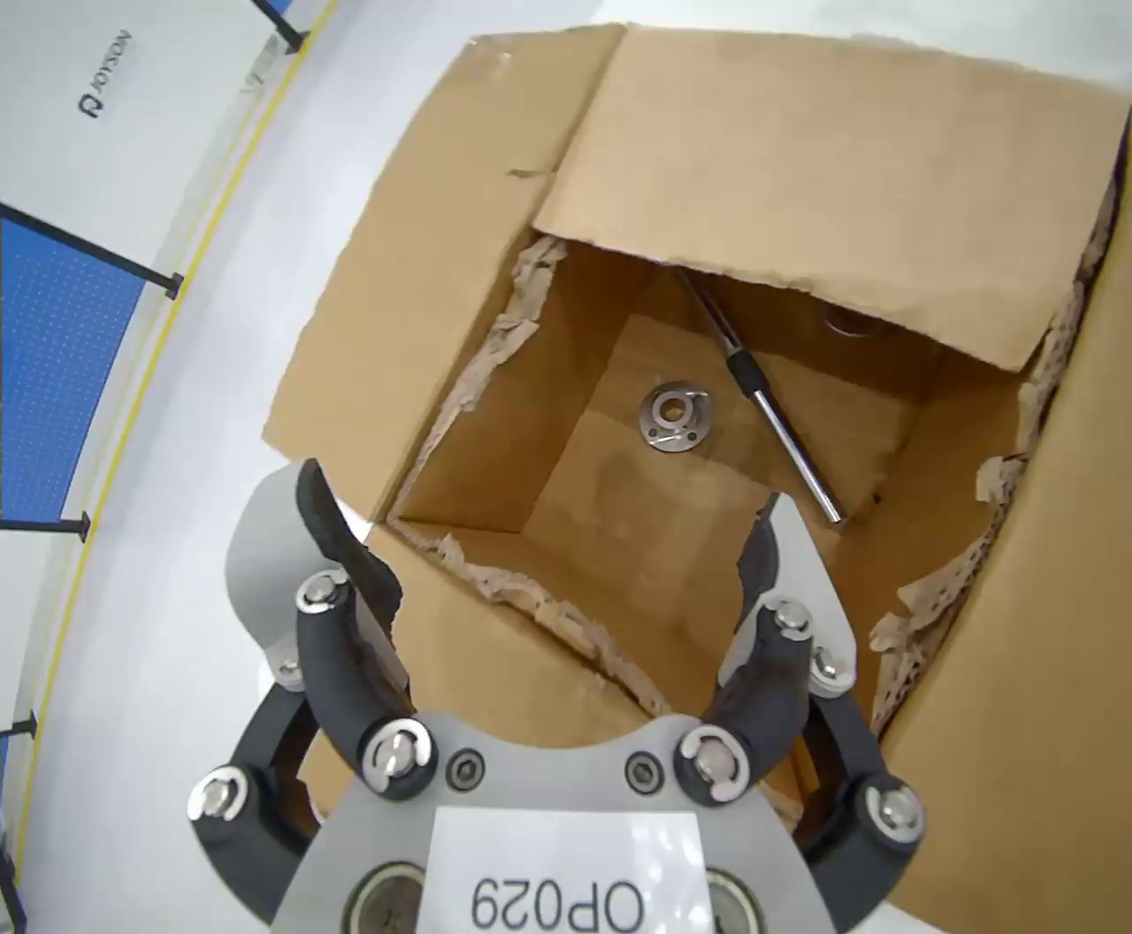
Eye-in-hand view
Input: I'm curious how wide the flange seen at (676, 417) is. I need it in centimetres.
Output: 5.6
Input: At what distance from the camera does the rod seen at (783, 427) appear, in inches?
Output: 11.3
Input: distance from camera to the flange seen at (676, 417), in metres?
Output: 0.331
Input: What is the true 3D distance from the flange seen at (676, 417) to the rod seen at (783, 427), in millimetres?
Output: 76
